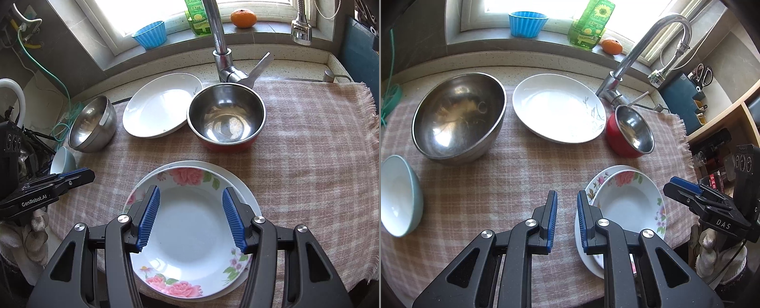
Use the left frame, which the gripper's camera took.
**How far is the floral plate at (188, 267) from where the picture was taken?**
Estimated at 0.166 m.

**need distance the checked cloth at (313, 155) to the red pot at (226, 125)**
0.153 m or so.

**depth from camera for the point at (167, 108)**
It's 0.312 m away.

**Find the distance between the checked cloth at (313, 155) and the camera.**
0.182 m or so.

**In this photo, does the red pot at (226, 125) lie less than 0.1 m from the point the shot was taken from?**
No.

